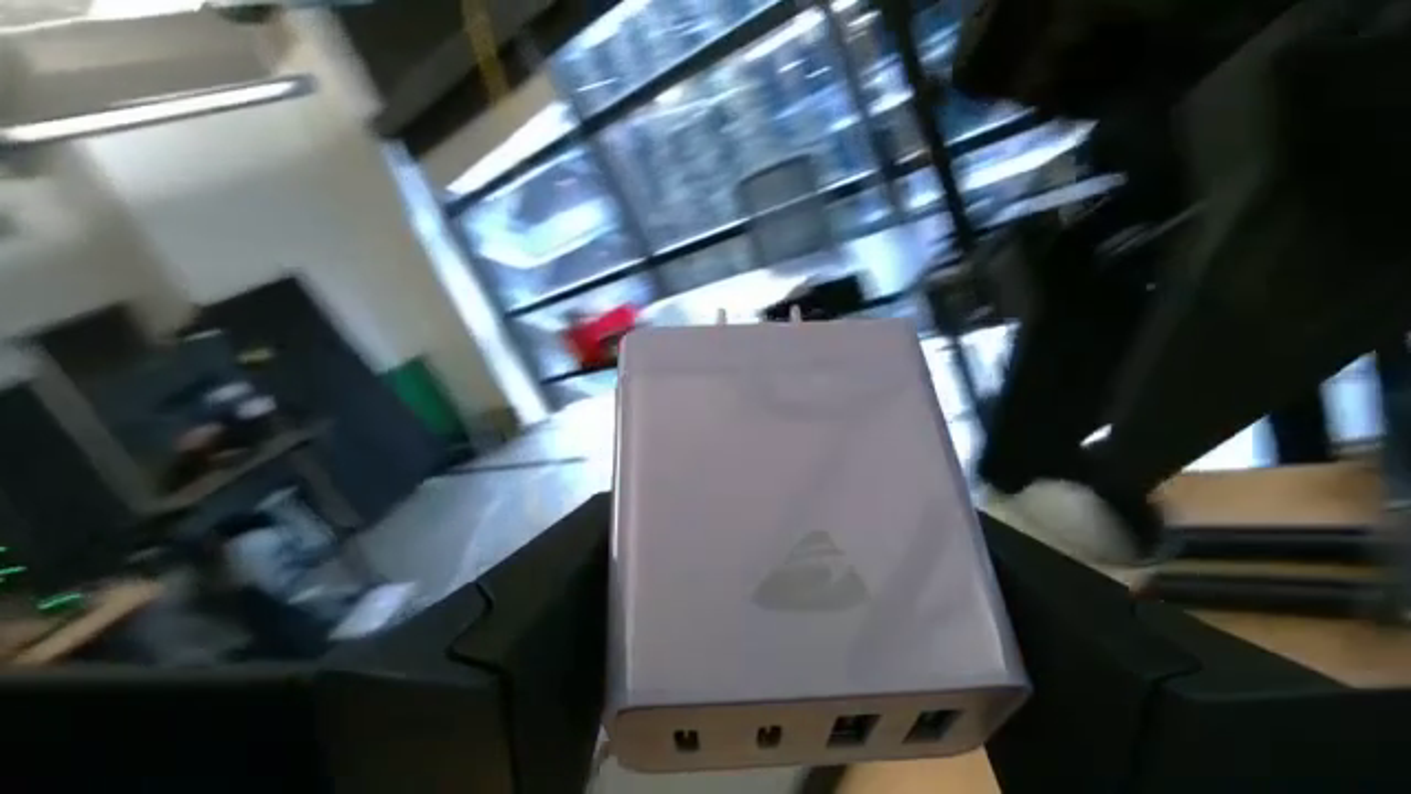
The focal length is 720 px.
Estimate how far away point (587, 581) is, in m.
0.081
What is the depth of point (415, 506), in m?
4.612
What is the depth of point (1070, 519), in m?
0.414
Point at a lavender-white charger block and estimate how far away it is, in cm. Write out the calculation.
Position in the image: (788, 519)
Edge pixels: (611, 552), (981, 532)
Apparent size = sqrt((981 - 611)^2 + (552 - 532)^2) = 371 px
Real size: about 4.3 cm
Distance = focal length * real size / apparent size = 720 * 4.3 / 371 = 8.3 cm
